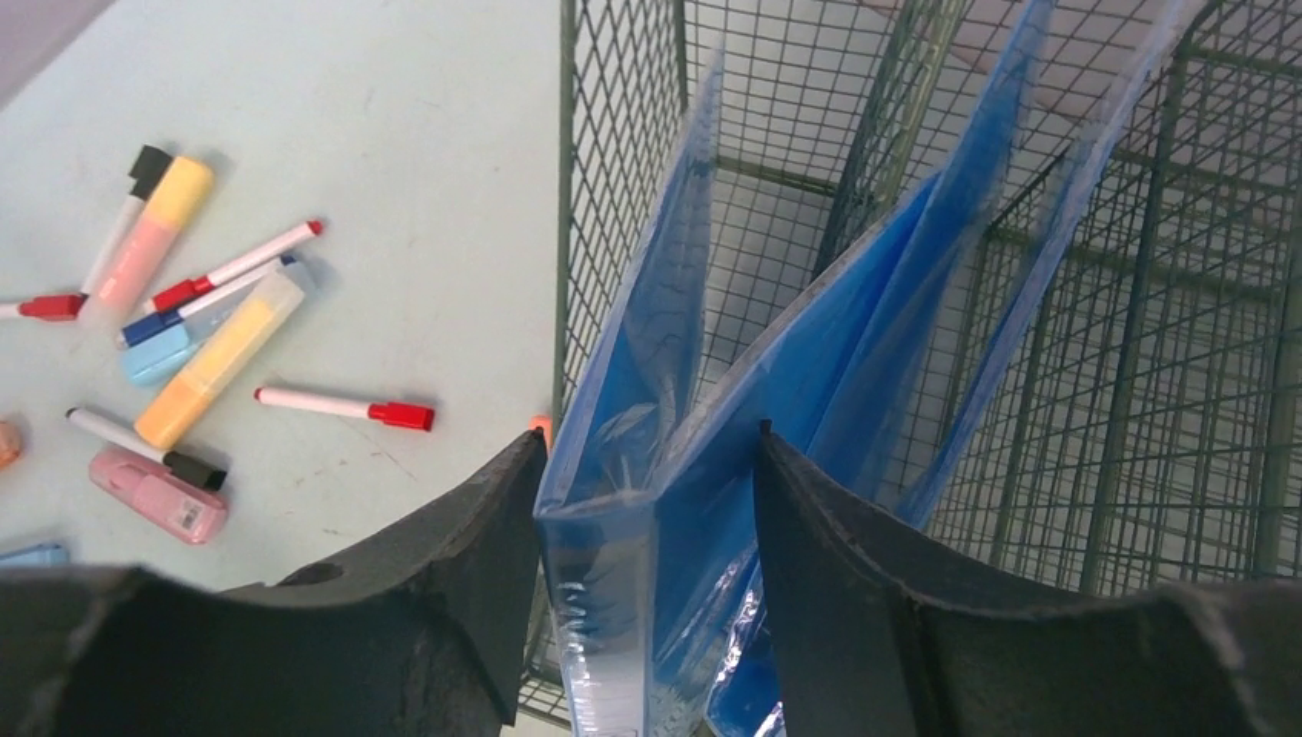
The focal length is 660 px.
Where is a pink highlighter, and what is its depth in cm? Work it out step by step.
Location: (169, 502)
Endpoints: (144, 515), (168, 472)
Apparent size = √((168 - 144)² + (515 - 472)²) = 49 px
True size ≈ 2.5 cm
Depth = focal length × true size / apparent size = 660 × 2.5 / 49 = 33.7 cm
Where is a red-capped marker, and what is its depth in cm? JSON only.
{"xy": [404, 415], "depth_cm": 36.1}
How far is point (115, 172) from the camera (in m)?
0.42
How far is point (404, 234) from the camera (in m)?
0.40
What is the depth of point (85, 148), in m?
0.43
